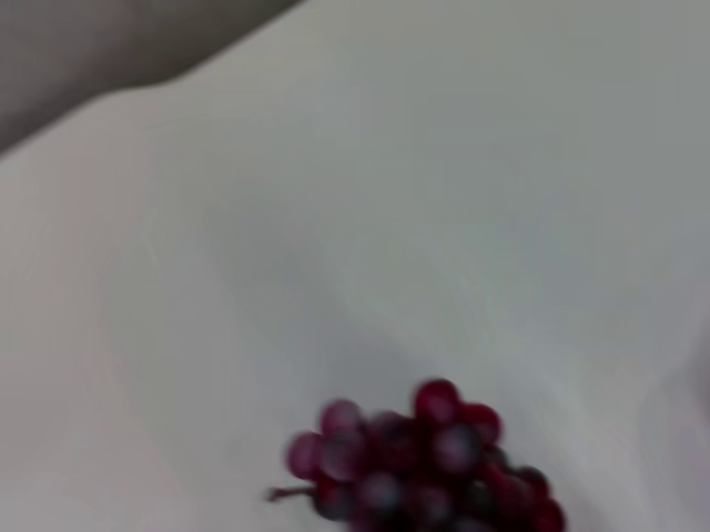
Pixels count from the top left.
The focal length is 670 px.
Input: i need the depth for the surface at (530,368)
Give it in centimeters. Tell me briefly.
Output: 31.4 centimetres or so.
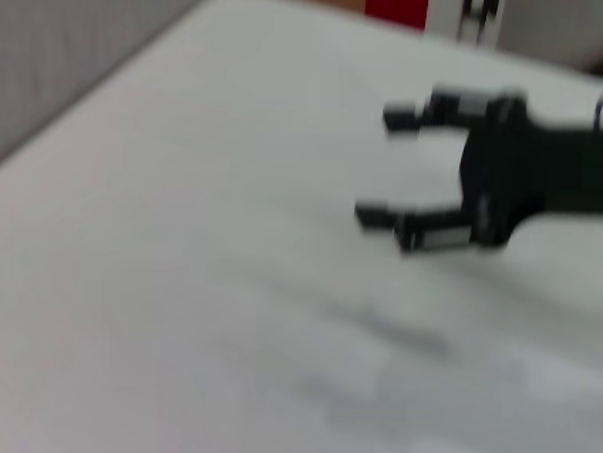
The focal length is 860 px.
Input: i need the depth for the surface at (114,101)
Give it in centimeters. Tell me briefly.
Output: 68.3 centimetres or so.
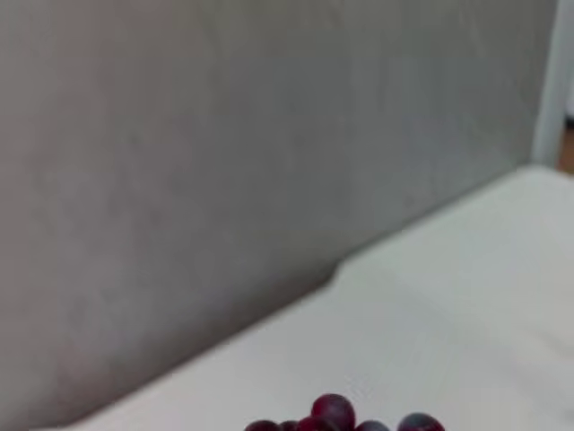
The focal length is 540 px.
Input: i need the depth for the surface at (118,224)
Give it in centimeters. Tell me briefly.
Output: 50.5 centimetres or so.
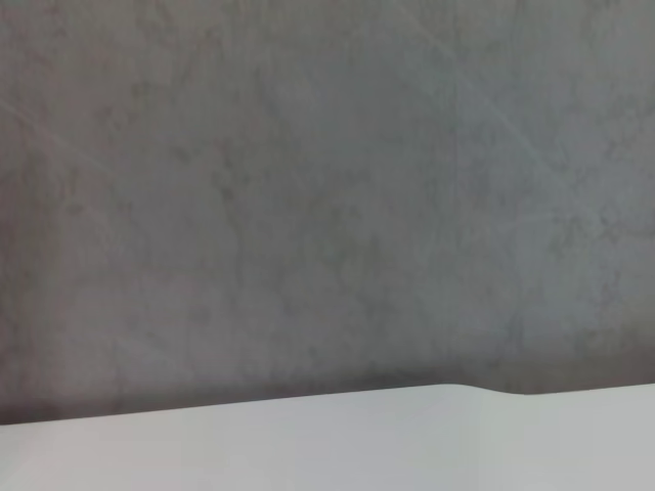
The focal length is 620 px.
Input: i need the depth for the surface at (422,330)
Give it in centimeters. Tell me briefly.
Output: 47.3 centimetres or so.
